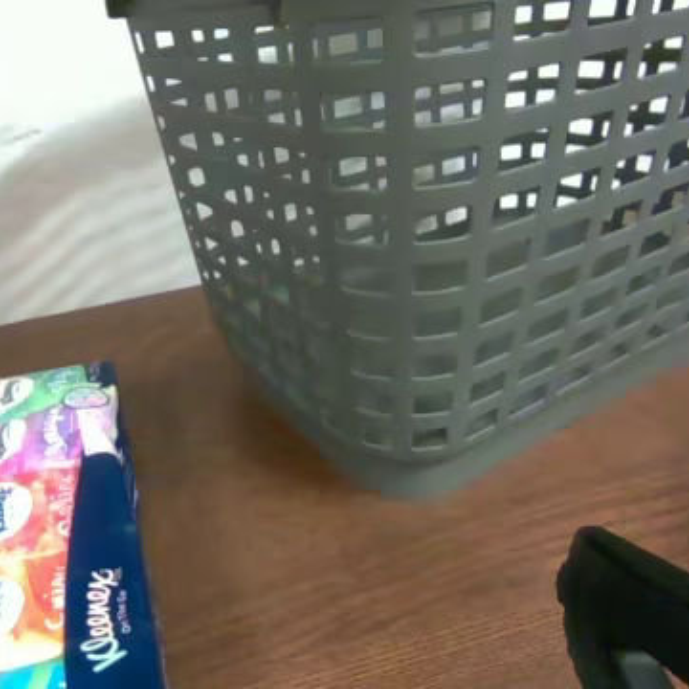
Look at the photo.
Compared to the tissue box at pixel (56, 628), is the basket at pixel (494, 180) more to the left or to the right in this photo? right
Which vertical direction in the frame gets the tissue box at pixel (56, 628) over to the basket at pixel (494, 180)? up
